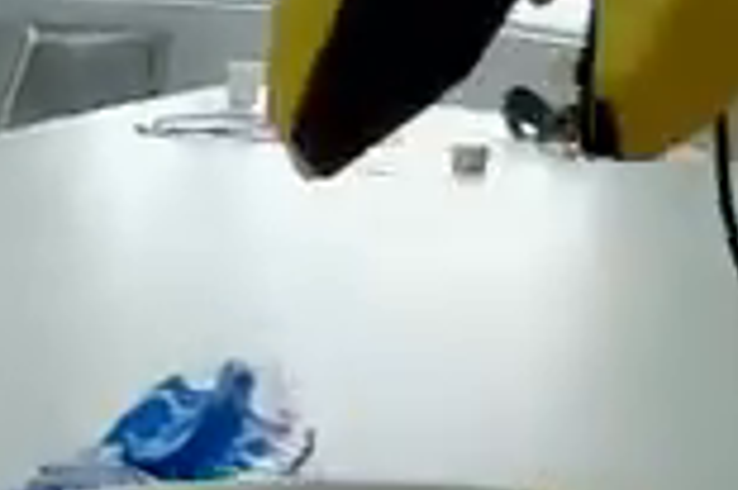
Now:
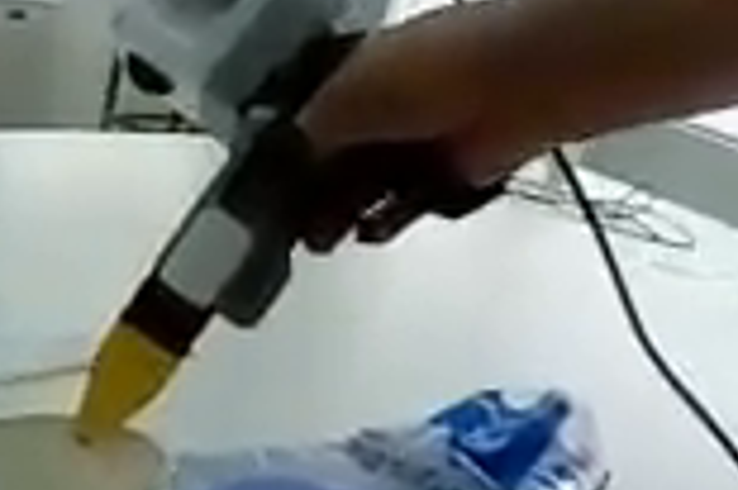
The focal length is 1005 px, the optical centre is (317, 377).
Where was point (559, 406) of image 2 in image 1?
[240, 376]
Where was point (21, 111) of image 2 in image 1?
out of view
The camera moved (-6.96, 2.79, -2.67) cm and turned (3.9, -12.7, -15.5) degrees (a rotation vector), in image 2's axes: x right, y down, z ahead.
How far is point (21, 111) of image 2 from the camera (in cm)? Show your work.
Same point in image 1: out of view, so can't triangulate
Depth by eye ≈ 351.3 cm
